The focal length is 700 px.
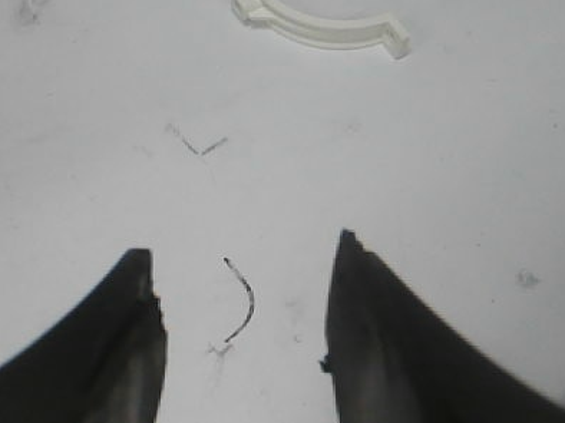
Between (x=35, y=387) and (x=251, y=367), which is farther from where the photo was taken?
(x=251, y=367)

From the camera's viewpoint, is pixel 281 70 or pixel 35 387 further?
pixel 281 70

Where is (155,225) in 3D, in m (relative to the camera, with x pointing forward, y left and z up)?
(0.364, 0.066, -0.007)

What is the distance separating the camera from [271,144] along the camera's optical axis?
38.7cm

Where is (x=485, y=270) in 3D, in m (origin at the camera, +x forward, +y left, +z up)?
(0.361, -0.101, -0.029)

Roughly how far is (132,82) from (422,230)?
0.182 metres

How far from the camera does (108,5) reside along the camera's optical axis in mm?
423

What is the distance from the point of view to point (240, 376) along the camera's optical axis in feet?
1.098

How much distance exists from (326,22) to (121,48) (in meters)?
0.123

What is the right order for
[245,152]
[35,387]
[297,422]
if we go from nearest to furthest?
[35,387] < [297,422] < [245,152]

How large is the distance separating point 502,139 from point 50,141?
25.0 centimetres

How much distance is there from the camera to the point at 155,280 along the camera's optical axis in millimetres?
352

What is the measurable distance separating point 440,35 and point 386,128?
0.251 feet

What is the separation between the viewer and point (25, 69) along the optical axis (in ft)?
1.317

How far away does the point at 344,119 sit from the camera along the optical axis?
39.5cm

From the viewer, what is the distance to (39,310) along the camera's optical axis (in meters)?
0.344

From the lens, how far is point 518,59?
417 mm

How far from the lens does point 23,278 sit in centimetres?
35.0

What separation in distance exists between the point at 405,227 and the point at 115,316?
0.938 feet

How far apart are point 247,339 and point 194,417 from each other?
0.042 metres

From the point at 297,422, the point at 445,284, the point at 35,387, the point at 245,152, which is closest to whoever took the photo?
the point at 35,387

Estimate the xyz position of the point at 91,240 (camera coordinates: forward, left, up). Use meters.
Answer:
(0.360, 0.098, -0.015)

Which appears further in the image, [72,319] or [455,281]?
[455,281]
